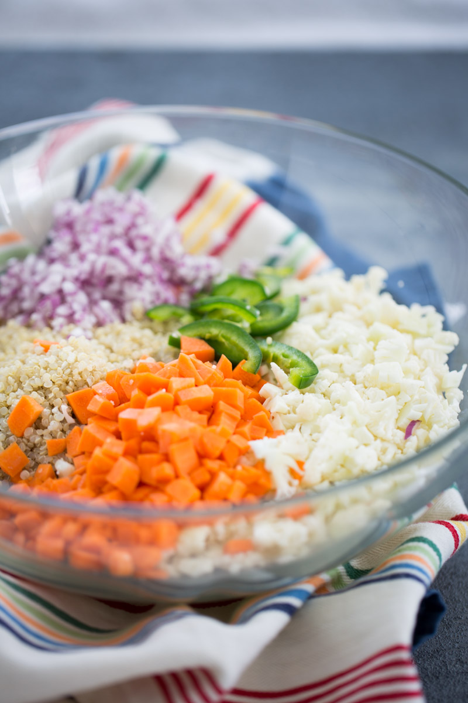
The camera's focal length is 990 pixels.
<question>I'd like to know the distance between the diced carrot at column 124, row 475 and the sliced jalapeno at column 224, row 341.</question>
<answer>approx. 7.5 centimeters</answer>
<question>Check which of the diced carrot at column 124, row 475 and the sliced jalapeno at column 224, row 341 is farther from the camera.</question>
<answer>the sliced jalapeno</answer>
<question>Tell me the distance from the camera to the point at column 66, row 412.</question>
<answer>approx. 29.2 centimeters</answer>
